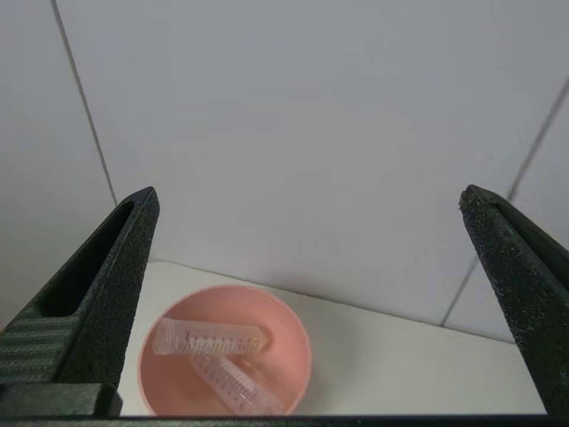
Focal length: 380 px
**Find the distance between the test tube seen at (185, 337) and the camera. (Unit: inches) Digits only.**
14.7

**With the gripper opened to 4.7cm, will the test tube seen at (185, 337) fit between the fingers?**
Yes.

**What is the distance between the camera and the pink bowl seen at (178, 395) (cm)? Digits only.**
36.2

